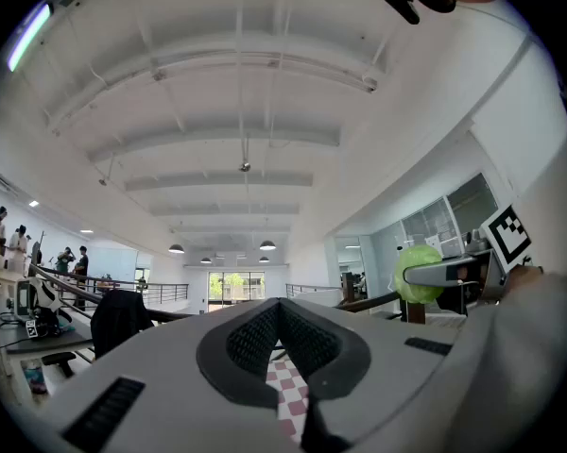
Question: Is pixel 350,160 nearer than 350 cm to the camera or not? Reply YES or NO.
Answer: YES

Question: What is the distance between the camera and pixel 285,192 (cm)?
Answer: 444.4 cm

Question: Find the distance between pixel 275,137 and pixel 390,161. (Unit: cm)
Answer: 193.9 cm

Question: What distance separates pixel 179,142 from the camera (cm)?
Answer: 207.5 cm

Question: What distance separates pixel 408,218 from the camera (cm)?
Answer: 316.3 cm

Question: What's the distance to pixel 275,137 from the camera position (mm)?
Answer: 2401 mm

